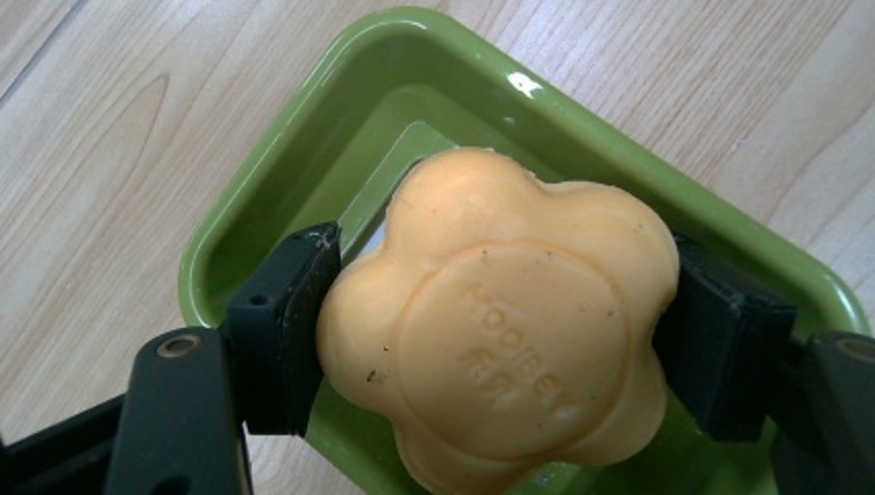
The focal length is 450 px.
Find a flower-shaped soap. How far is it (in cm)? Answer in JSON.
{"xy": [488, 320], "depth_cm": 6.0}
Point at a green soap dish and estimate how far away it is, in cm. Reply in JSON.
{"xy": [411, 91], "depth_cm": 11.3}
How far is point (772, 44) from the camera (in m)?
0.122
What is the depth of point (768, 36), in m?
0.122
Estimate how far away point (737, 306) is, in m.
0.064
